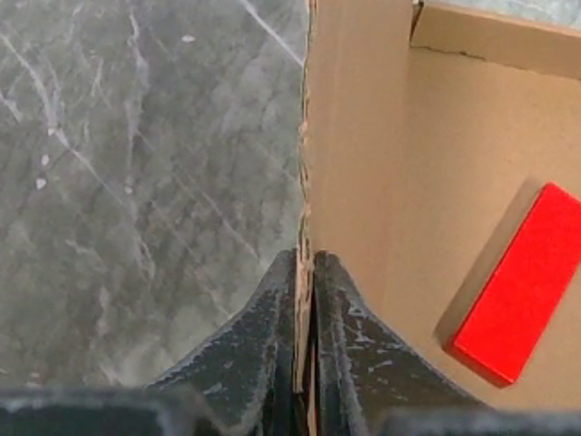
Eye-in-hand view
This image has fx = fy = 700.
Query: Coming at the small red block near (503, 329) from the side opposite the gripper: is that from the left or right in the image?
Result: right
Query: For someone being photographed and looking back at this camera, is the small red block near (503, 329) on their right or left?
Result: left
